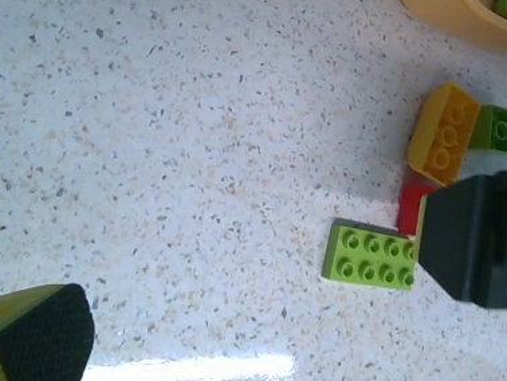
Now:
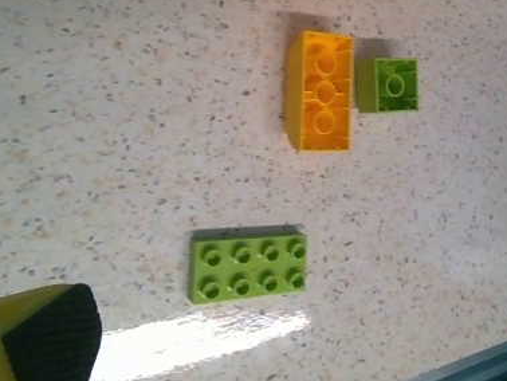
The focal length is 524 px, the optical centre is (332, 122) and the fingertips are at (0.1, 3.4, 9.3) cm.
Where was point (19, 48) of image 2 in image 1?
[246, 38]
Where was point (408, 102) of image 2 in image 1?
out of view
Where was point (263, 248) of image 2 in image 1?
[388, 244]
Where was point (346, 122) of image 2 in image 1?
[456, 167]
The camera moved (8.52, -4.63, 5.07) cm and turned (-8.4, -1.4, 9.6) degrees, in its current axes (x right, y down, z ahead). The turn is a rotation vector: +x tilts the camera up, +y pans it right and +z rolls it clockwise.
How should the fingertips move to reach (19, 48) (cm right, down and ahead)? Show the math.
Same point in image 1: (246, 38)
Lens distortion: small
With the camera's turn undone = (246, 38) rotated by (8.4, 1.4, -9.6) degrees = (237, -27)
Disparity in x = 237 - 19 = 218 px
Pixels from centre = 237 - 332 = -95 px
Depth = (focal length * move right - pixels from centre * move ahead) / disparity = (524 * 8.52 - (-95) * 5.07) / 218 = (4464.48 - (-481.65)) / 218 = 4946.13 / 218 = 22.7 cm
Right of the camera = (x - centre x) * depth / focal length = (19 - 332) * 22.7 / 524 = -13.6 cm
Down from the camera = (y - centre y) * depth / focal length = (48 - 122) * 22.7 / 524 = -3.2 cm
Offset = (right, down, depth) - fingertips = (-13.6, -3.2, 22.7) - (0.1, 3.4, 9.3) = (-13.7, -6.6, 13.4) cm
Between the fingers? no
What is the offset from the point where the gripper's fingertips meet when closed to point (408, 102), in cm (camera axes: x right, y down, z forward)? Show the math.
Same point in image 1: out of view, so can't triangulate
Depth ≈ 31.7 cm
Right of the camera = (x - centre x) * depth / focal length = (408 - 332) * 31.7 / 524 = 4.6 cm
Down from the camera = (y - centre y) * depth / focal length = (102 - 122) * 31.7 / 524 = -1.2 cm
Offset = (right, down, depth) - fingertips = (4.6, -1.2, 31.7) - (0.1, 3.4, 9.3) = (4.5, -4.6, 22.4) cm
Between the fingers? no
